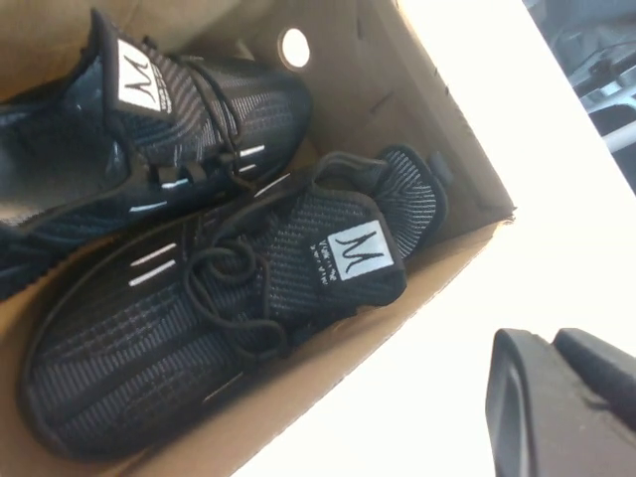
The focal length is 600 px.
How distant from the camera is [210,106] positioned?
0.325 meters

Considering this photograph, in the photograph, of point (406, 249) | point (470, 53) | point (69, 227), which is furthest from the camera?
point (470, 53)

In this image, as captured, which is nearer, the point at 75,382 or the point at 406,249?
the point at 75,382

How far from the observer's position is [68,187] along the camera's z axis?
259 millimetres

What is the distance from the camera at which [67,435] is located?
274 millimetres

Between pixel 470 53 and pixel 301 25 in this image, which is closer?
pixel 301 25

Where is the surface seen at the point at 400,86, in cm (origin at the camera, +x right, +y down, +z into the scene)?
(5.4, -10.3, 37.6)

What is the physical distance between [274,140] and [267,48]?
91mm

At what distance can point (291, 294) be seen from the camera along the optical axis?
0.315 metres

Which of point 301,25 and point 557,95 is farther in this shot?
point 557,95

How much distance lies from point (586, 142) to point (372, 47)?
1.468 ft

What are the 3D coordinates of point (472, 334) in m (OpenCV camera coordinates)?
(0.131, 0.068, 0.503)

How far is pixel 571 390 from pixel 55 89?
26.3cm

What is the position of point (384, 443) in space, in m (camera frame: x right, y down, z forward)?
(0.048, 0.132, 0.418)

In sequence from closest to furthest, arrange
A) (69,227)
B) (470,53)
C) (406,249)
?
(69,227) → (406,249) → (470,53)

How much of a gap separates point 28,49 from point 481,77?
0.490 metres

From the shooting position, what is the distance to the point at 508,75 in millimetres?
672

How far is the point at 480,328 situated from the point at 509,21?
1.310ft

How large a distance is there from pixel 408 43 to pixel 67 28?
0.630 feet

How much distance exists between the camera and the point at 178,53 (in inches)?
14.46

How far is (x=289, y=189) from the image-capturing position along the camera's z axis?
327 mm

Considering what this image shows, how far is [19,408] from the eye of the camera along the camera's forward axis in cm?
28.7

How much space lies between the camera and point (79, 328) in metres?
0.288
